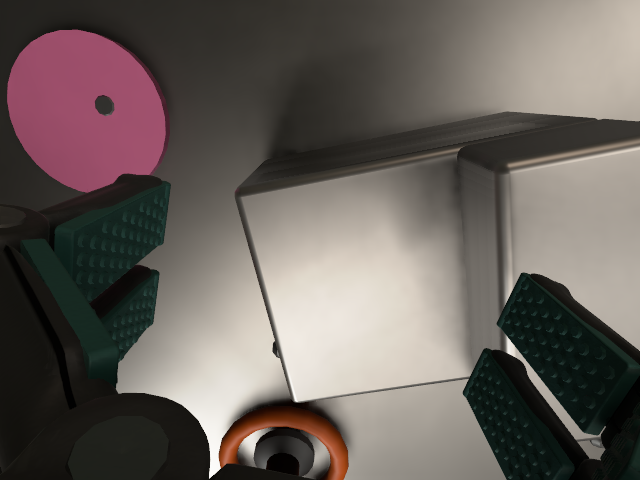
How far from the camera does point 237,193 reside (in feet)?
0.64

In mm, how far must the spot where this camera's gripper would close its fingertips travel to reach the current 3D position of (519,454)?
68

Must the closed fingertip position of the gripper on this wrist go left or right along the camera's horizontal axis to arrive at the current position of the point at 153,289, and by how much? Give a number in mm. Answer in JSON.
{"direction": "left", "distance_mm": 56}

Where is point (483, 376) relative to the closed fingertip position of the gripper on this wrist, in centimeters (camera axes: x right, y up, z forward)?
(5.1, -2.7, 0.2)

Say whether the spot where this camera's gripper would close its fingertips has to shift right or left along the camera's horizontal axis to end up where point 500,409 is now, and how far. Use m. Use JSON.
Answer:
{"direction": "right", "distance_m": 0.051}

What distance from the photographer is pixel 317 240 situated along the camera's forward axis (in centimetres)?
20.0

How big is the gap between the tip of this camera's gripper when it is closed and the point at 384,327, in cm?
10.0

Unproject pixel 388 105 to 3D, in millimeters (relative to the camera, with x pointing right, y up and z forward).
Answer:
(48, 94, 271)

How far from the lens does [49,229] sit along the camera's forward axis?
0.08m

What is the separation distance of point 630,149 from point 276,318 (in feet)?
0.57

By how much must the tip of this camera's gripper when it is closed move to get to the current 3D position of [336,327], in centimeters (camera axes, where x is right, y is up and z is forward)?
(0.6, -3.0, 9.0)

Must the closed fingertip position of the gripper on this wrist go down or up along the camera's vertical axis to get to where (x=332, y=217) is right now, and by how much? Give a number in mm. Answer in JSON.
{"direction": "up", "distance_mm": 30}

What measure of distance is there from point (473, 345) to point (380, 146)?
0.12m

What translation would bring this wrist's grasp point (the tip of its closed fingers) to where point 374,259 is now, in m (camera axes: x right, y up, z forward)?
(0.025, 0.009, 0.075)

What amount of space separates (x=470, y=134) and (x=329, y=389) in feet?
0.55

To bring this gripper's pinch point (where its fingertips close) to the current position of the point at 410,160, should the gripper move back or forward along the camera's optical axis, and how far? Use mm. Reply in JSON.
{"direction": "forward", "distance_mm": 58}

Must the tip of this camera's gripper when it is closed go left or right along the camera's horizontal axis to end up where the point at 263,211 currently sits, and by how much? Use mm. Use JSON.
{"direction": "left", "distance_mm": 32}

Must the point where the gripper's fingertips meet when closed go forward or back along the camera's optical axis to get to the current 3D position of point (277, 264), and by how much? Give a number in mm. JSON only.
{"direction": "forward", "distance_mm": 78}

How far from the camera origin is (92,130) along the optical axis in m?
0.27

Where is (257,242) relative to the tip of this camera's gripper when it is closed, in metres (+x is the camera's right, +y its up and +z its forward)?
(-0.036, 0.018, 0.074)
